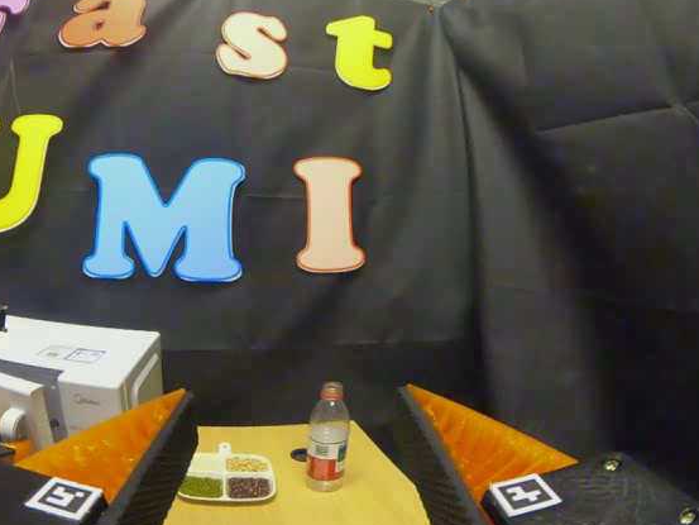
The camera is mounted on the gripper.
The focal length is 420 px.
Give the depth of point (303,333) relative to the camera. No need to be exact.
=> 33in
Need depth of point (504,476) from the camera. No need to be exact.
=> 4in
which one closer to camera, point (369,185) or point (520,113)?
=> point (520,113)
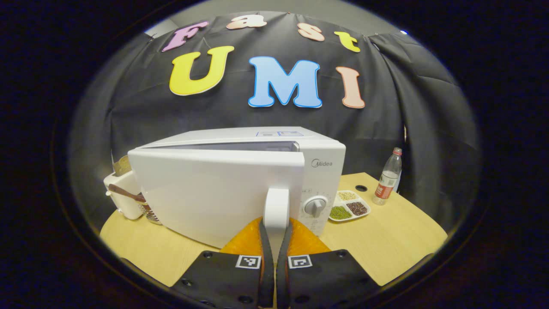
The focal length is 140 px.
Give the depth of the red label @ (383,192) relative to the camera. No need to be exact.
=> 14in
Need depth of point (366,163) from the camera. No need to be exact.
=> 27in
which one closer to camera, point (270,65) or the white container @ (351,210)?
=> the white container @ (351,210)
